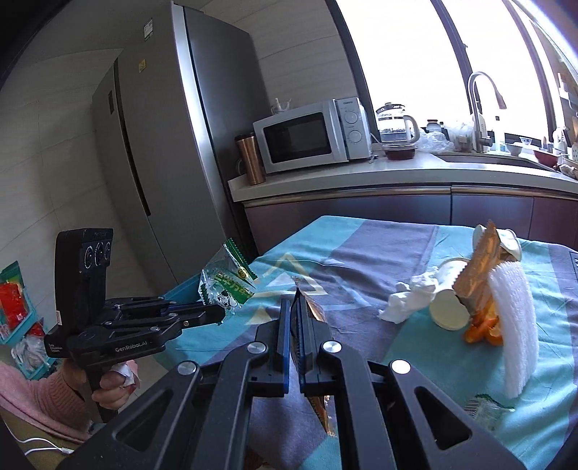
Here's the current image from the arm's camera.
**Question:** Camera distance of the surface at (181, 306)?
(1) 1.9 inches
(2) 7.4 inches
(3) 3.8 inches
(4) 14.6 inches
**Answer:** 2

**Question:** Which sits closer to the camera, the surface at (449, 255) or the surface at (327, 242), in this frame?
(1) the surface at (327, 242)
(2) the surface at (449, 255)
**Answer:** 2

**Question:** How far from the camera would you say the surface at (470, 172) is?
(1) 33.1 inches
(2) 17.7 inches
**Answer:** 2

